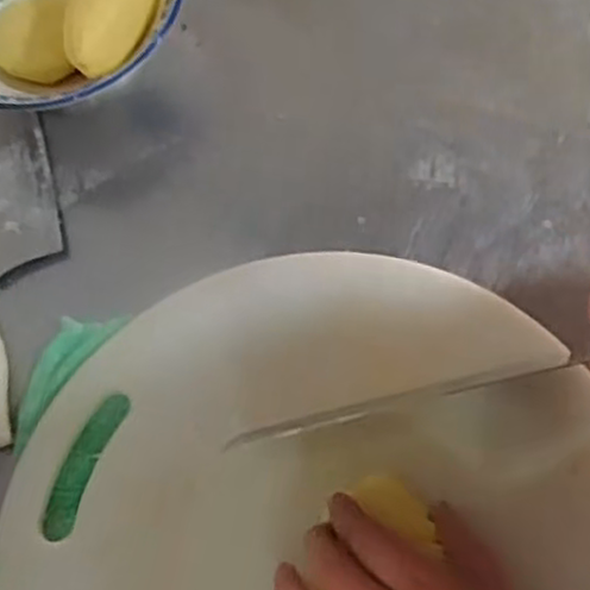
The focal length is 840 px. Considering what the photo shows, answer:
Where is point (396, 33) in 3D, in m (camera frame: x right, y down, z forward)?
(0.078, -0.200, 0.631)

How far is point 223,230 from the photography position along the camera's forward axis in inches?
22.99

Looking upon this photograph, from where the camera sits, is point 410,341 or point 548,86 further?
point 548,86

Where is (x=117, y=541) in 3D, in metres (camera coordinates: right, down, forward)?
(-0.104, 0.145, 0.502)

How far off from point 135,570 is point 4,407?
0.130m

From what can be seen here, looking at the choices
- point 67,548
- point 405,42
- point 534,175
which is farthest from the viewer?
point 405,42

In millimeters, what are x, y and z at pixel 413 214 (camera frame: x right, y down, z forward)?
(82, -55, 574)

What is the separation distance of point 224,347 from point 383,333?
102 mm

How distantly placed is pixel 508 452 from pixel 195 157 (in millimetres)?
295

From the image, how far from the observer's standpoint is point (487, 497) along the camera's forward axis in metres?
0.481

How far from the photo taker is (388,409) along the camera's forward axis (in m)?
0.505

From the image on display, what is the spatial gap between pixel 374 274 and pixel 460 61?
19.4 cm

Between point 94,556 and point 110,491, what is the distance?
37 mm

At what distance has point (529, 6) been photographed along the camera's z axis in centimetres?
62.8

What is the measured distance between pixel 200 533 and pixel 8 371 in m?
0.161

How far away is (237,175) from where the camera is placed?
1.934ft

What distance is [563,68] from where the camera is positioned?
1.987ft

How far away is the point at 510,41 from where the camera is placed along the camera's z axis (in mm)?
620

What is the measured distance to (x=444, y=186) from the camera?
0.579m

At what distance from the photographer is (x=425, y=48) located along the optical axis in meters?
0.623

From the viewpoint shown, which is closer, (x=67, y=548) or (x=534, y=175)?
(x=67, y=548)

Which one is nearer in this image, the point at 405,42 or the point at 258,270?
the point at 258,270

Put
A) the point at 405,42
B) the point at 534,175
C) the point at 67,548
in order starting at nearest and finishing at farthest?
the point at 67,548 → the point at 534,175 → the point at 405,42
